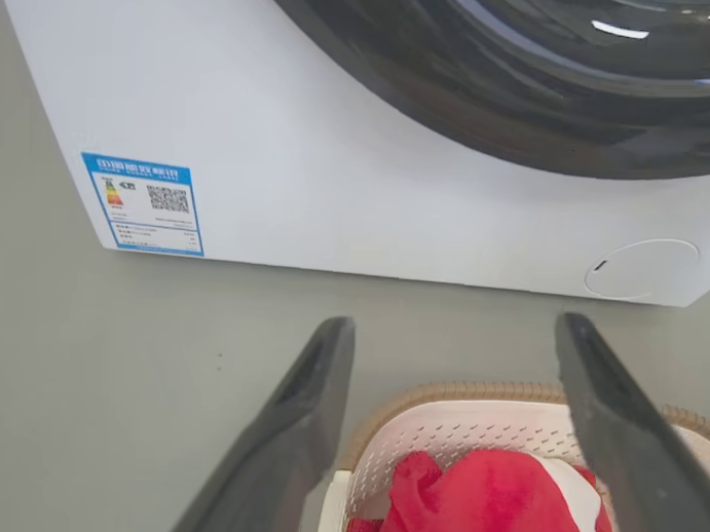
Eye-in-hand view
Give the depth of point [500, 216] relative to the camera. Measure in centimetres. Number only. 38.5
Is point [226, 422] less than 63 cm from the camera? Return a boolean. True
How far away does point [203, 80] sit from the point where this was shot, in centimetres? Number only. 29.8
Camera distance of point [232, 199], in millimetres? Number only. 384
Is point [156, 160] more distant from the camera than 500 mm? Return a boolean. False
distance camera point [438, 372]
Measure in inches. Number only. 17.4
